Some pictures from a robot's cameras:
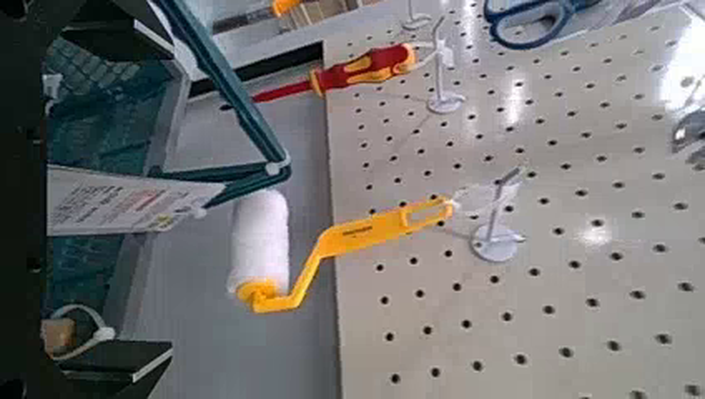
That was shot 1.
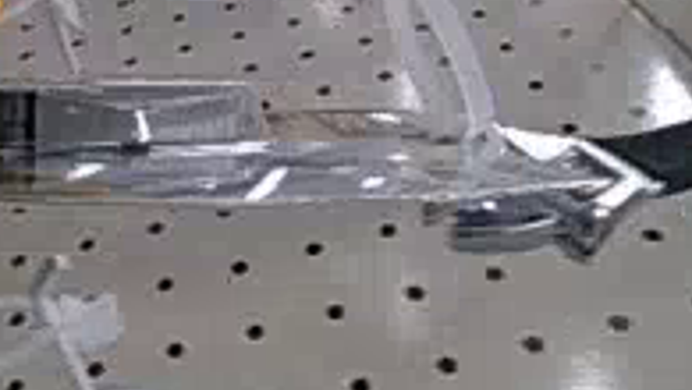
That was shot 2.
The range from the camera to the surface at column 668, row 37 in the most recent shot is 37 centimeters.
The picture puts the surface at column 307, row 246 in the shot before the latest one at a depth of 38 centimeters.
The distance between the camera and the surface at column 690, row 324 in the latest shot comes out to 28 centimeters.
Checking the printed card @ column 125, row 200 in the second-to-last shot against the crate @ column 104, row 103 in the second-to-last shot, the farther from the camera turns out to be the crate.
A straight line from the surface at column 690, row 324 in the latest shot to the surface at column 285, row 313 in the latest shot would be 13 centimeters long.
